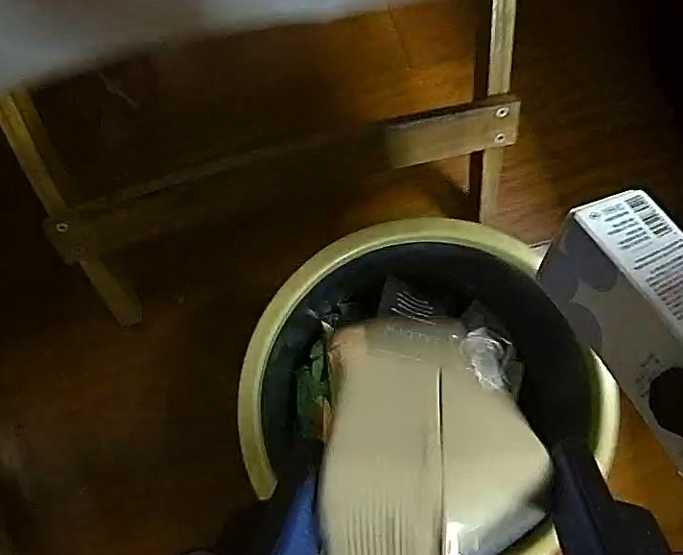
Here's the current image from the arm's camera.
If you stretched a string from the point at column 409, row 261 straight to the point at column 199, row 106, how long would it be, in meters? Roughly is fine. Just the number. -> 0.38
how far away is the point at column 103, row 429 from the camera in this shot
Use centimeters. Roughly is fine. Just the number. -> 58
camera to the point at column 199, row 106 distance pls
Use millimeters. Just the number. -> 657
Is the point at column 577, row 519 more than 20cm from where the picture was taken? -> no
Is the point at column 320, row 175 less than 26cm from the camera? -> no
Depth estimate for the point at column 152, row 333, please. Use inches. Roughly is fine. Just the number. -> 23
